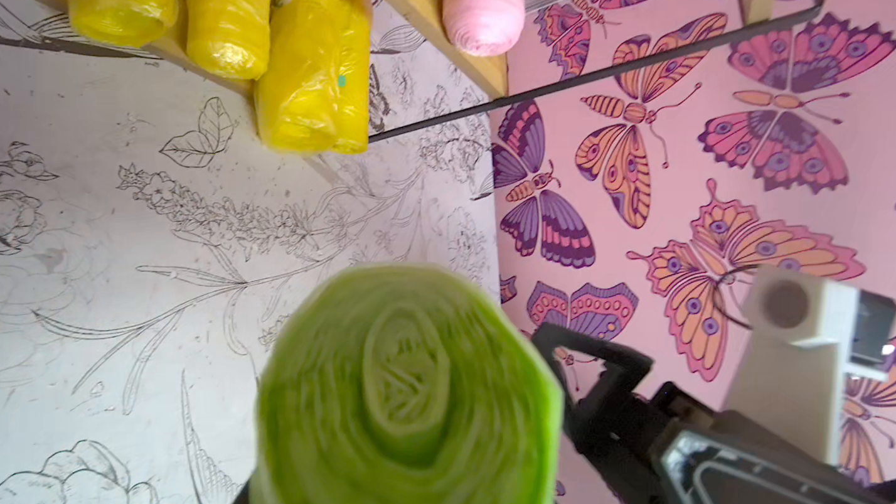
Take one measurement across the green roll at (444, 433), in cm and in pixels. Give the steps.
Actual span ≈ 4.6 cm
Edge pixels: (258, 433), (559, 433)
Span in the image = 559 - 258 = 301 px
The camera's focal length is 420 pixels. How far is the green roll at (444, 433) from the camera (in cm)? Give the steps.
Distance = focal length · actual span / span in the image = 420 · 4.6 / 301 = 6.4 cm
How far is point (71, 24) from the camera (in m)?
0.236
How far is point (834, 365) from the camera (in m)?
0.187
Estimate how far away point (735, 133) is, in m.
0.630
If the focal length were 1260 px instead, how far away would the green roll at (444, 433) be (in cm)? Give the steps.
Distance = focal length · actual span / span in the image = 1260 · 4.6 / 301 = 19.3 cm
